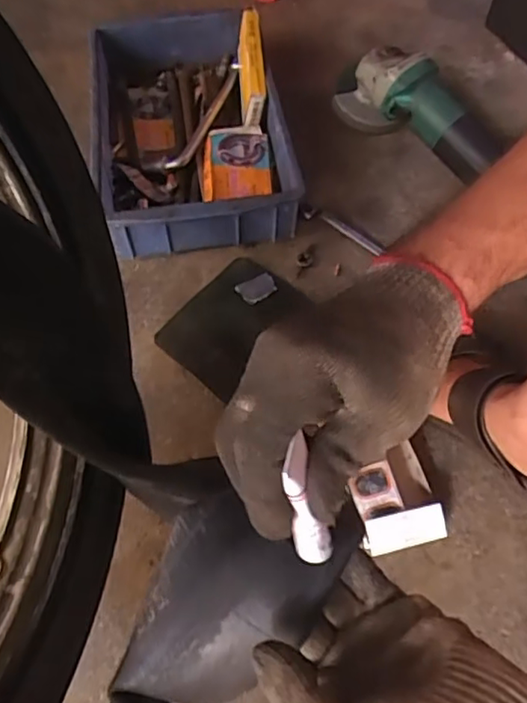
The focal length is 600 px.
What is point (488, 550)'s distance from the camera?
565 millimetres

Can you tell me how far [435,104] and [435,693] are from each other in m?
0.667

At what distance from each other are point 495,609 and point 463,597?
0.091 ft

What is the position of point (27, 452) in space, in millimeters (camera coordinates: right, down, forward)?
(-175, 74, 446)

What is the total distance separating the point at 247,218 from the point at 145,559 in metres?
0.366

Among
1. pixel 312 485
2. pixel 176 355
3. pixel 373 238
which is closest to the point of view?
pixel 312 485

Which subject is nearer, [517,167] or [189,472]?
[517,167]

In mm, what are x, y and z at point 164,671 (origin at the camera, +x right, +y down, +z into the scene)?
(-54, 172, 340)

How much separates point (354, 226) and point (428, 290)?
1.516 ft

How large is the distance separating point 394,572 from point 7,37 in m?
0.524

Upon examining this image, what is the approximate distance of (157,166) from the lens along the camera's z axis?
754 millimetres

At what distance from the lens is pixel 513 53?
0.934 metres

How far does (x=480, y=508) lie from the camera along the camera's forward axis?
1.915 feet

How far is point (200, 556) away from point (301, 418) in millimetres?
133

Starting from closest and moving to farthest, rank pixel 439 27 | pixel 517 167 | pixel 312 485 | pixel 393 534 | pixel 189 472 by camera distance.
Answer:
pixel 312 485
pixel 517 167
pixel 189 472
pixel 393 534
pixel 439 27

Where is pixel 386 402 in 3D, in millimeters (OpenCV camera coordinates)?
(55, 22, 275)

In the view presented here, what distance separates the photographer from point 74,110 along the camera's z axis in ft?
2.903

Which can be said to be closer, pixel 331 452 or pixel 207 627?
pixel 331 452

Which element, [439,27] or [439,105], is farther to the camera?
[439,27]

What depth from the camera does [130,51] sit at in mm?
835

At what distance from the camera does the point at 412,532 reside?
54.4 centimetres

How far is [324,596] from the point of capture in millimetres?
336

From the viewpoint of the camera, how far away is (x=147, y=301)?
68.7cm
